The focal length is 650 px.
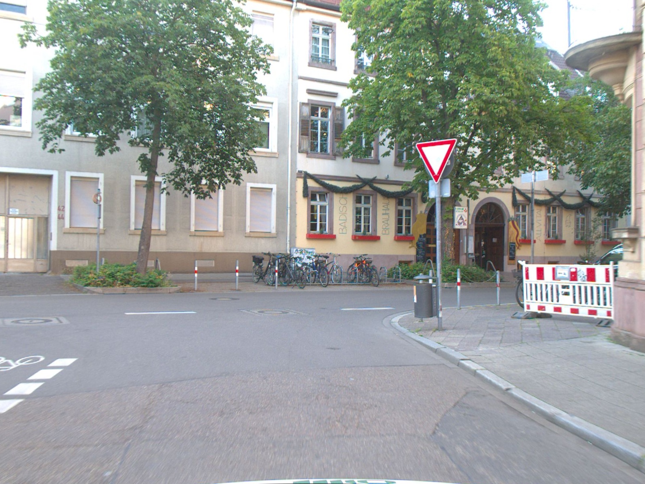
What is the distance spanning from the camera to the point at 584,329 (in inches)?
446

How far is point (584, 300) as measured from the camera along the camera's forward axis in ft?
40.4

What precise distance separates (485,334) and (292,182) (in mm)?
19606

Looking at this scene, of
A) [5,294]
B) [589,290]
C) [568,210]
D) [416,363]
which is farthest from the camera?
[568,210]

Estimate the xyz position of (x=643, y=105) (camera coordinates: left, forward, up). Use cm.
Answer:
(-459, 939, 186)

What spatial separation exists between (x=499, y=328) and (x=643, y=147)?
3.93 meters

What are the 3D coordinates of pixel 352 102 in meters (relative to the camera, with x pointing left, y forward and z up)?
(-1.24, 27.43, 5.60)

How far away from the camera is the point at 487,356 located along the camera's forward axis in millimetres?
9208

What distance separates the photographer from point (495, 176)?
3072cm

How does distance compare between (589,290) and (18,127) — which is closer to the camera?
(589,290)

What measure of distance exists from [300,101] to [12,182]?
12705 millimetres

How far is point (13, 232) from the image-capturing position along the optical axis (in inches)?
977

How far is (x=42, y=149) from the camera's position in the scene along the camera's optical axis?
2471 centimetres

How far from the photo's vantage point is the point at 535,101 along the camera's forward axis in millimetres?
26315

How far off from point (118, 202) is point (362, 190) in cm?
1158

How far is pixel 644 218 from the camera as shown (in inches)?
366

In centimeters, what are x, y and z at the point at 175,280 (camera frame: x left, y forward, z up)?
(569, 2502, -140)

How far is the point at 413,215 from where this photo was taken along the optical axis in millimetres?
33273

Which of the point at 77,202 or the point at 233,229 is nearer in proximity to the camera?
the point at 77,202

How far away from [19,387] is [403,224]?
27164mm

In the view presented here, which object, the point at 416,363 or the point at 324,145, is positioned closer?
the point at 416,363

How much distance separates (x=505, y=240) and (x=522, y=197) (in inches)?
100

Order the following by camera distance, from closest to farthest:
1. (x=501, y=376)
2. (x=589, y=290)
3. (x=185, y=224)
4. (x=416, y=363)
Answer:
(x=501, y=376) → (x=416, y=363) → (x=589, y=290) → (x=185, y=224)
